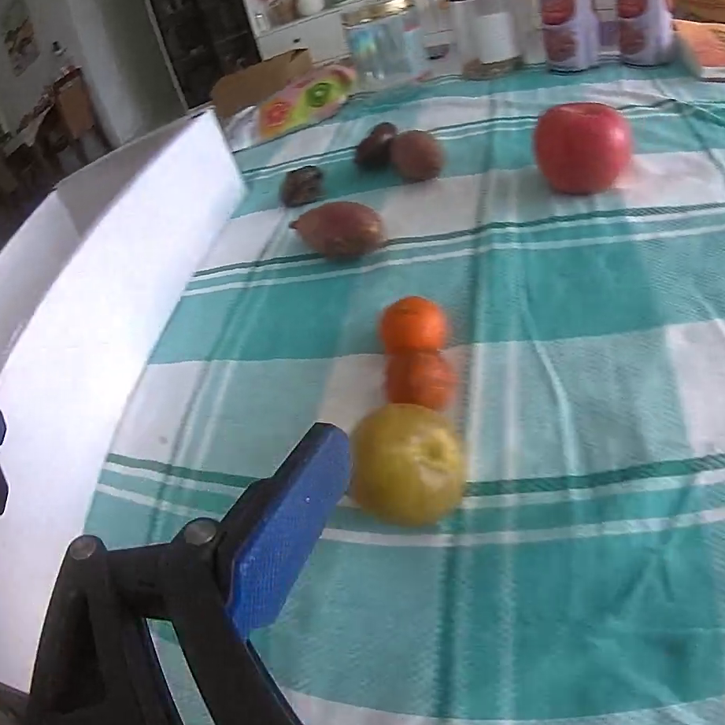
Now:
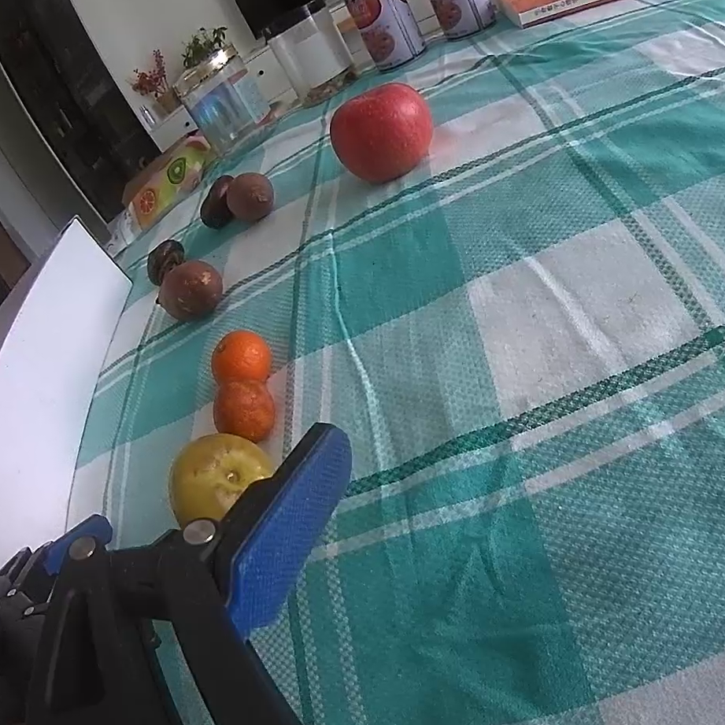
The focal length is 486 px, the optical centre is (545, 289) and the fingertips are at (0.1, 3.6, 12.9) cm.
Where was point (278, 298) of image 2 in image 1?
[450, 273]
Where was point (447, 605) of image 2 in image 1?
[620, 603]
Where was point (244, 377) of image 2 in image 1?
[430, 349]
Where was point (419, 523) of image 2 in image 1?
[608, 529]
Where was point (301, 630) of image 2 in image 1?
[456, 606]
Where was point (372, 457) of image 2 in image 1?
[562, 460]
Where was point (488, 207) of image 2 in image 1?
[680, 258]
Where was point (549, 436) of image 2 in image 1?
out of view
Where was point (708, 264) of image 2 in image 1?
out of view
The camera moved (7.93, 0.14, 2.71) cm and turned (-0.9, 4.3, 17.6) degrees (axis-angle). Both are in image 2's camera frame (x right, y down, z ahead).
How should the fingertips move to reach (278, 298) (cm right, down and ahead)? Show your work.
In image 1: (450, 273)
Lens distortion: too large to triangulate
Estimated depth: about 25.6 cm
Right of the camera: about -15.8 cm
Down from the camera: about 0.6 cm
From the fingertips = (right, down, depth) - fingertips = (-15.8, 0.6, 25.6) - (0.1, 3.6, 12.9) = (-15.9, -3.0, 12.7) cm
Between the fingers? no
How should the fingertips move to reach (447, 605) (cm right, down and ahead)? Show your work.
In image 1: (620, 603)
Lens distortion: too large to triangulate
Estimated depth: about 12.5 cm
Right of the camera: about -3.0 cm
Down from the camera: about 9.8 cm
From the fingertips = (right, down, depth) - fingertips = (-3.0, 9.8, 12.5) - (0.1, 3.6, 12.9) = (-3.1, 6.2, -0.4) cm
Between the fingers? no
